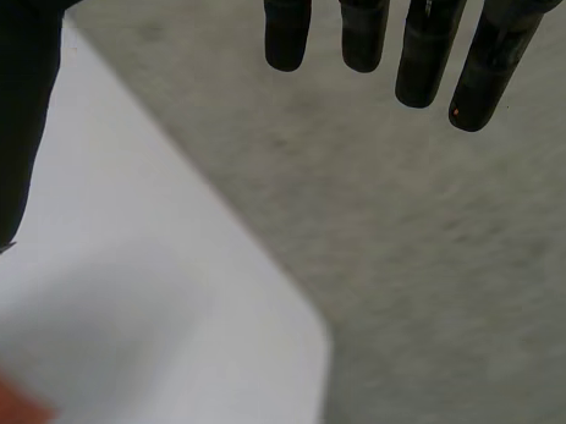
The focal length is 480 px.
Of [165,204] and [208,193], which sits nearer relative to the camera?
[165,204]

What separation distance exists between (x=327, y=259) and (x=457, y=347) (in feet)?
0.689

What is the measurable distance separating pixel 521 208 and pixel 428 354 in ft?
0.740

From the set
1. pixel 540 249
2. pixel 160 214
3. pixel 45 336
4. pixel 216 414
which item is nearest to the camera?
pixel 45 336

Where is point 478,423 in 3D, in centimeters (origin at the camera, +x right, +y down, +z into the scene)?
(27.3, 29.5, 66.1)

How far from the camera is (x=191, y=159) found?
620 millimetres

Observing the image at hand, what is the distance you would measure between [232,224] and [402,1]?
32.0cm

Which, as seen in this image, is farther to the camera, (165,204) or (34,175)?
(165,204)

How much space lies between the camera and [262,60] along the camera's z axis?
57.2cm

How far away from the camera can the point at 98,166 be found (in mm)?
444

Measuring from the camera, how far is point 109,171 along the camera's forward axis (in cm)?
45.6

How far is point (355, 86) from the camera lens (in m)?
0.563

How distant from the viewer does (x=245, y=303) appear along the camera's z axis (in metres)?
0.509

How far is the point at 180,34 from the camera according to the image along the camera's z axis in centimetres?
57.7

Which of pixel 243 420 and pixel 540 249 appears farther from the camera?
pixel 540 249

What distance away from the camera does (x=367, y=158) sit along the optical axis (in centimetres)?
58.4

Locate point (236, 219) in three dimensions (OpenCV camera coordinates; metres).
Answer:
(-0.061, 0.010, 0.631)

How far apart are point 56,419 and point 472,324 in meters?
0.522

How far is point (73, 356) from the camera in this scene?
0.290m

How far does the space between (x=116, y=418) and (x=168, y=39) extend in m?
0.446

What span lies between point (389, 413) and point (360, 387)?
0.058 metres

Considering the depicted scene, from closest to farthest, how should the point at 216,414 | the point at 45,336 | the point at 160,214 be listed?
the point at 45,336 < the point at 216,414 < the point at 160,214

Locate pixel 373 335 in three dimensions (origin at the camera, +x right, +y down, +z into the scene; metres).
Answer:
(0.122, 0.168, 0.649)
